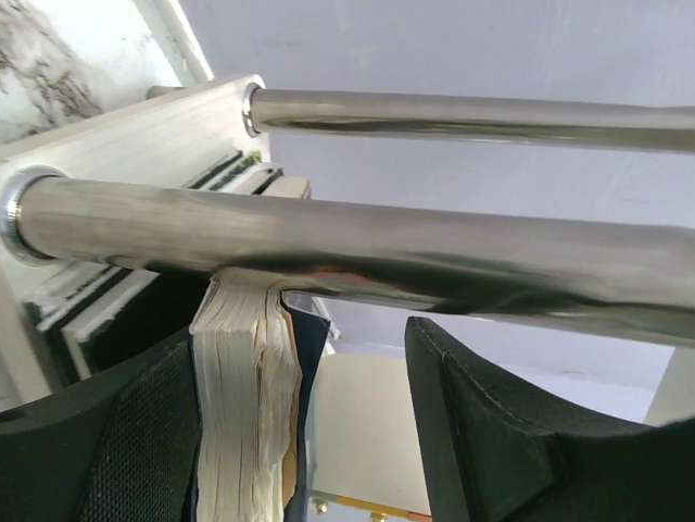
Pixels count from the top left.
A string stretched from the spot at pixel (104, 307) to the spot at pixel (641, 238) would measure 0.141 m.
The camera is separated from the spot at pixel (59, 46) by 0.216 m.
The spot at pixel (689, 271) has a depth from the camera of 0.097 m.
